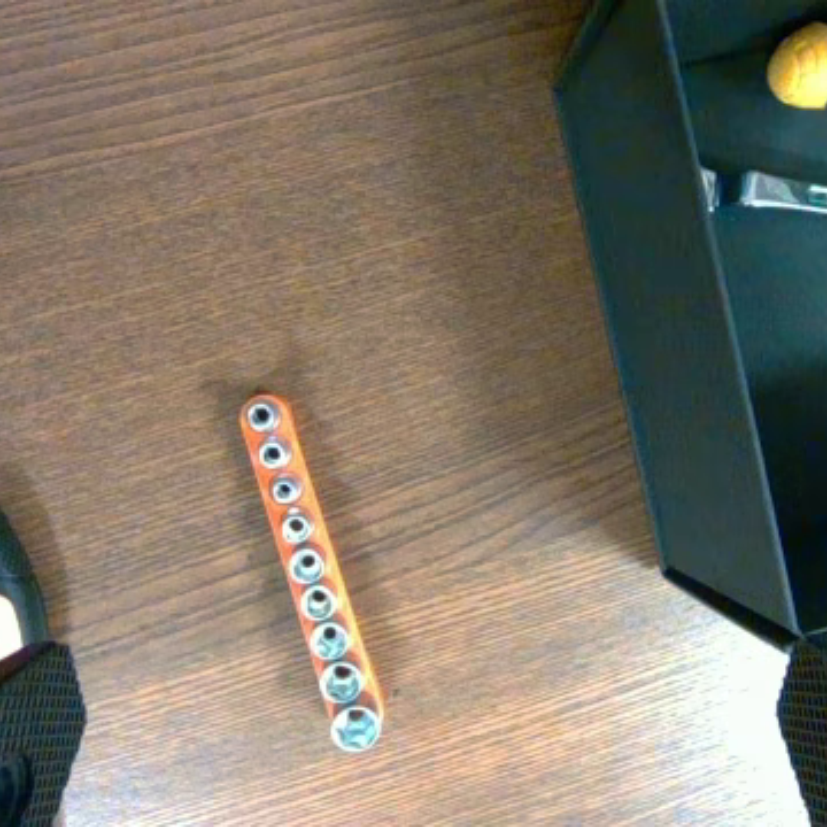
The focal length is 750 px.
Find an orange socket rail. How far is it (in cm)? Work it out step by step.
Position in the image: (267, 426)
Edges: (262, 396), (365, 747)
Size in the image = √((365 − 262)² + (747 − 396)²) = 366 px
Real size ≈ 11.9 cm
Distance = focal length × real size ÷ size in the image = 750 × 11.9 ÷ 366 = 24.4 cm
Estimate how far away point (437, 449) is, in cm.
26.3
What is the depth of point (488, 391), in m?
0.264
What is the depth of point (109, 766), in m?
0.257
